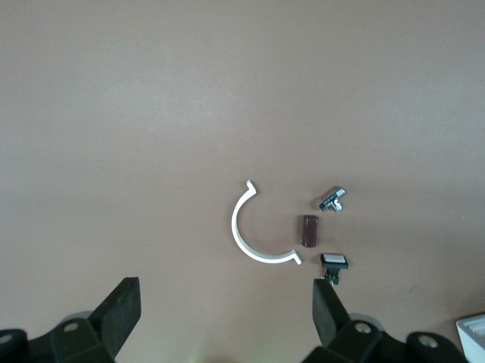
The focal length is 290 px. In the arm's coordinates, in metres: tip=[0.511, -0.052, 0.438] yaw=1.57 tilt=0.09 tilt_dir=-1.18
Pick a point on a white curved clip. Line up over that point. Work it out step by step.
White curved clip: pixel (255, 255)
Spot straight below the gripper: (258, 188)
Gap right in the image ≈ -0.009 m
Gap up in the image ≈ -0.138 m
Image right, in the arm's axes = (cos(yaw), sin(yaw)) = (cos(1.57), sin(1.57)) = (0.001, 1.000)
Image up, in the arm's axes = (-sin(yaw), cos(yaw)) = (-1.000, 0.001)
Move = gap right × image right + gap up × image up = -0.009 × (0.001, 1.000) + (-0.138) × (-1.000, 0.001) = (0.138, -0.009) m
Target = tip + move = (0.511, -0.052) + (0.138, -0.009) = (0.649, -0.061) m
Distance to move = √(0.138² + (-0.009)²) = 0.138 m
Lined up before the move (within 0.02 m)? 0.138 ≥ 0.02, so no
